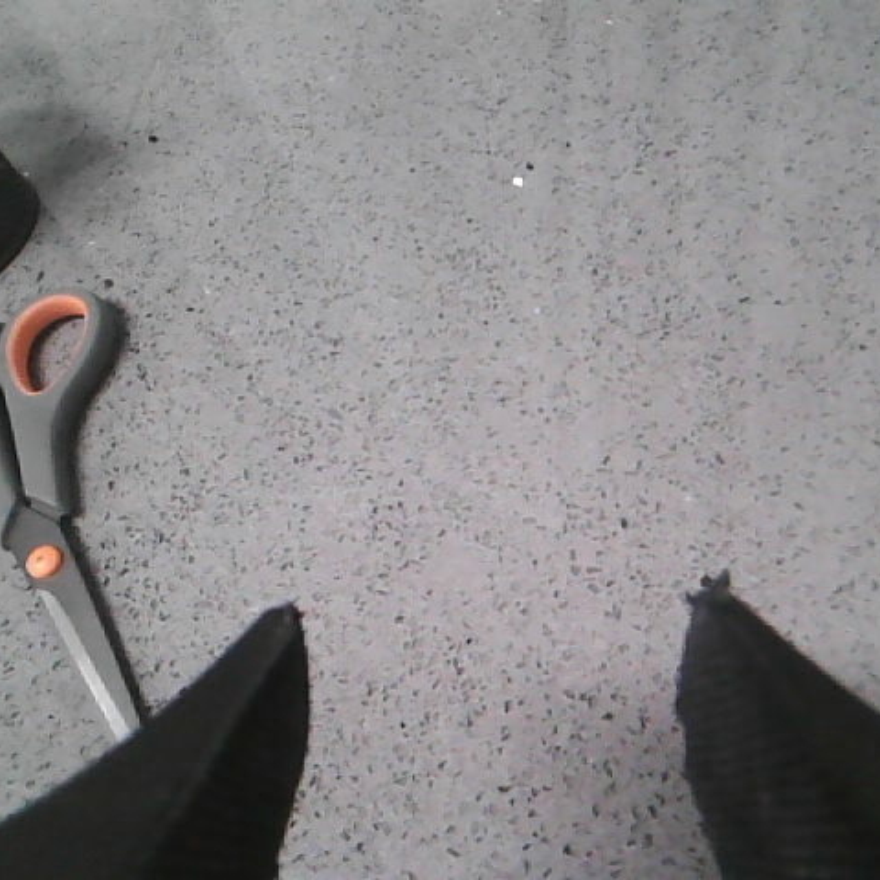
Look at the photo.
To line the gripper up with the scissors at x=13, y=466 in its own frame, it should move 15.4 centimetres to the left and 4.4 centimetres down.
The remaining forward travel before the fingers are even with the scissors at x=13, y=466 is 17.0 centimetres.
